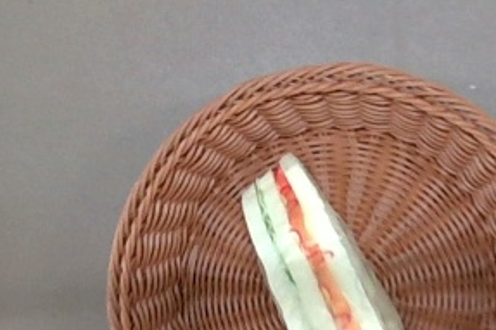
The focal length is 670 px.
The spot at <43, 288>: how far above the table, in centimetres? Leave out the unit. 0.0
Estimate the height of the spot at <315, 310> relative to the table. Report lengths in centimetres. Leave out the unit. 11.7
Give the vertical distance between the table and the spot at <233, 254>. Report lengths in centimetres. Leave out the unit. 1.5
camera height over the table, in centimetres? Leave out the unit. 46.8
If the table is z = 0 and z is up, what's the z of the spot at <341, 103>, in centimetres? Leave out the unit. 4.3
